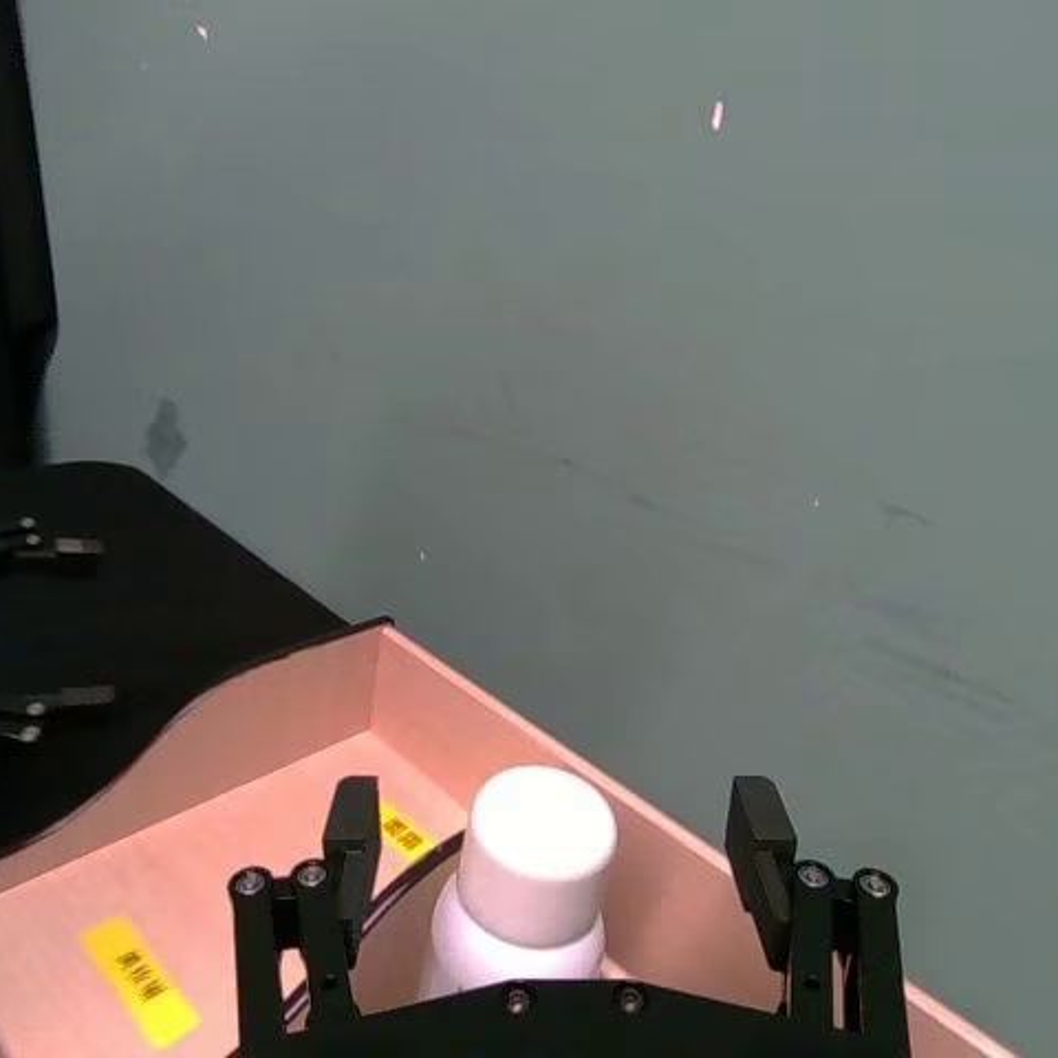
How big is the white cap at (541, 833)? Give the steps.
Actual size ≈ 3.9 cm
Endpoints: (516, 941), (557, 770)
Size in the image = √((557 - 516)² + (941 - 770)²) = 176 px
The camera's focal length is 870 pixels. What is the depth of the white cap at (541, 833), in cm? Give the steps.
Depth = focal length × actual size / size in the image = 870 × 3.9 / 176 = 19.3 cm
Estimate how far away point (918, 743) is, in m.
0.377
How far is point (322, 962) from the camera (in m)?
0.123
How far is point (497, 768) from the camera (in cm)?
33.5
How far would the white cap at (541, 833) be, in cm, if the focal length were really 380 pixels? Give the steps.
Depth = focal length × actual size / size in the image = 380 × 3.9 / 176 = 8.4 cm
